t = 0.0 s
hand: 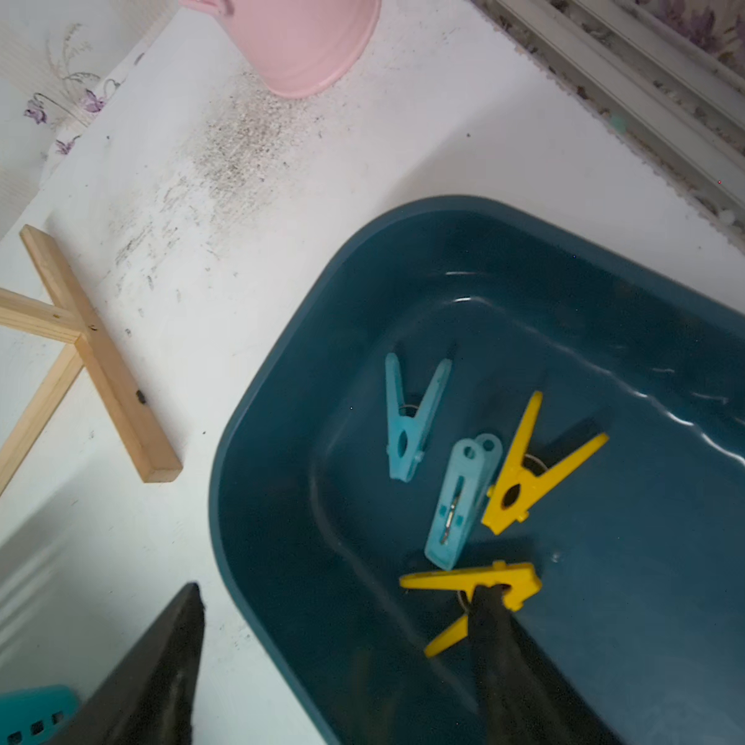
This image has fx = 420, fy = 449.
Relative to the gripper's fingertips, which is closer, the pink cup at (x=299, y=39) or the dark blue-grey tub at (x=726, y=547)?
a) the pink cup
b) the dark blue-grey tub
b)
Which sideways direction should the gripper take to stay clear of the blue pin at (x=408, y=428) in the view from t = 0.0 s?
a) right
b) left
b)
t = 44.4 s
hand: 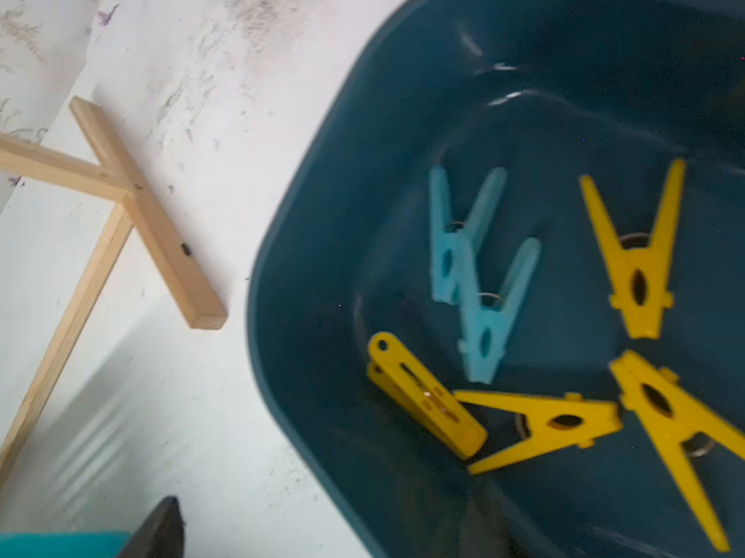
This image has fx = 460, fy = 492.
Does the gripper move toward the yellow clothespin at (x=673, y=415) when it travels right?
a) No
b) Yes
b)
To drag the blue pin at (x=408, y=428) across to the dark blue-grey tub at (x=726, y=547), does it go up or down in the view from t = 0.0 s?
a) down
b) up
a)
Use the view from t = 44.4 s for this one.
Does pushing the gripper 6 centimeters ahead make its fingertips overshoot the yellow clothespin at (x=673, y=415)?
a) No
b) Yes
b)
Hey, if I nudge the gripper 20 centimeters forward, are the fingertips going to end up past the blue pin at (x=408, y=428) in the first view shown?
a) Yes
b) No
a)
